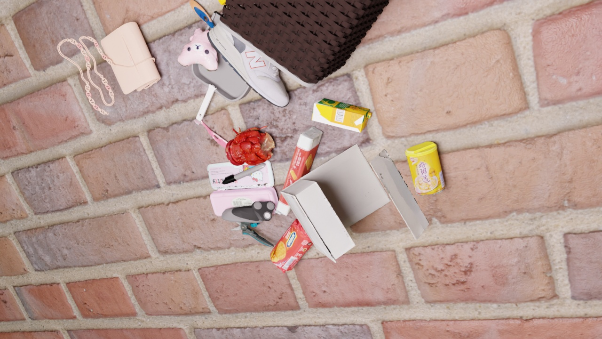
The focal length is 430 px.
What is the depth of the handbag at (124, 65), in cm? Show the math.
Edges: (61, 40), (107, 114)
True size ≈ 21.6 cm
Size in pixels = √((107 - 61)² + (114 - 40)²) = 87 px
Distance from the camera = focal length · true size / size in pixels = 430 · 21.6 / 87 = 106.8 cm
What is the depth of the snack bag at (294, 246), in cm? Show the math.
Edges: (304, 231), (275, 265)
True size ≈ 12.0 cm
Size in pixels = √((304 - 275)² + (265 - 231)²) = 45 px
Distance from the camera = focal length · true size / size in pixels = 430 · 12.0 / 45 = 114.7 cm
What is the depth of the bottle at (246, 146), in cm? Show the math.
Edges: (225, 146), (274, 146)
True size ≈ 12.3 cm
Size in pixels = 274 - 225 = 49 px
Distance from the camera = focal length · true size / size in pixels = 430 · 12.3 / 49 = 107.9 cm
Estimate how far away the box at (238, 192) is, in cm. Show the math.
Edges: (209, 195), (277, 194)
True size ≈ 18.2 cm
Size in pixels = √((277 - 209)² + (195 - 194)²) = 68 px
Distance from the camera = focal length · true size / size in pixels = 430 · 18.2 / 68 = 115.1 cm
